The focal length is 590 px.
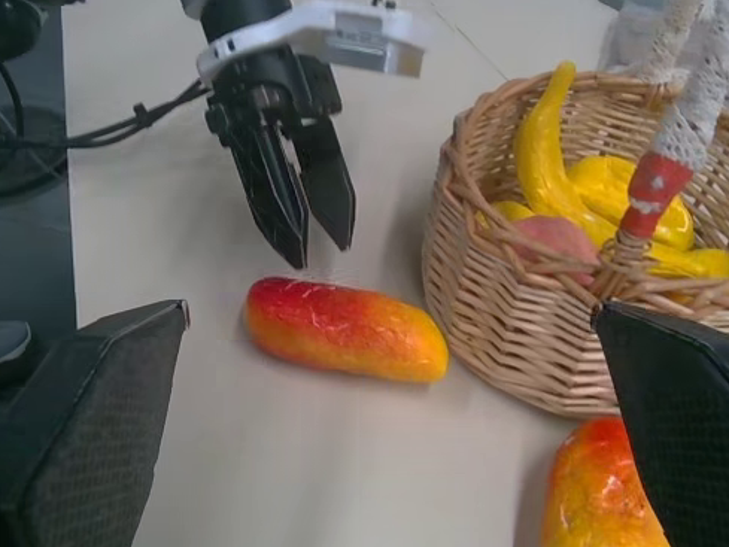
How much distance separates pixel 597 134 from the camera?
391 millimetres

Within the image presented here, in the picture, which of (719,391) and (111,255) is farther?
(111,255)

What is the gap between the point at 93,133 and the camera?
0.422 m

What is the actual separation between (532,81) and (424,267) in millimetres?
134

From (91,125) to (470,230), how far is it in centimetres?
32.9

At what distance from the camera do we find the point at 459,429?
299 millimetres

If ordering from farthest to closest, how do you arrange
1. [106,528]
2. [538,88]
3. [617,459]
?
[538,88] → [617,459] → [106,528]

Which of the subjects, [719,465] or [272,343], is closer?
[719,465]

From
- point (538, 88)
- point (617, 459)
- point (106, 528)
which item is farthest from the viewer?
point (538, 88)

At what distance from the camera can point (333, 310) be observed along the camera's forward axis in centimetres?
29.8

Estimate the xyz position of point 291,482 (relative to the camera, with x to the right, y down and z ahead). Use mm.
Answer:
(-34, 98, 276)

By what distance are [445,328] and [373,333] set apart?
0.054 metres

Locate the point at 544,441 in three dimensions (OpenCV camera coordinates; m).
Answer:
(0.091, 0.085, 0.298)

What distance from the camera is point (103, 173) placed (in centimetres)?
41.7

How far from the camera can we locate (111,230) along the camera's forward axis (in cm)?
38.2

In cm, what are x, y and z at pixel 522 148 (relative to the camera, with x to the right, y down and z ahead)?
(9.7, -7.7, 36.2)

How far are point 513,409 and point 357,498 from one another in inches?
3.73

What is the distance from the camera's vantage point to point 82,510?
0.204 feet

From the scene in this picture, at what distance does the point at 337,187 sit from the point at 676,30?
21.7cm

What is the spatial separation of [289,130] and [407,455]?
17.2 centimetres

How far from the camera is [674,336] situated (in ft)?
0.257

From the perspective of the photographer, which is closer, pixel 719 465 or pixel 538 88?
pixel 719 465

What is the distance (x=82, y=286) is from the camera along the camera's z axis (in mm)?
347
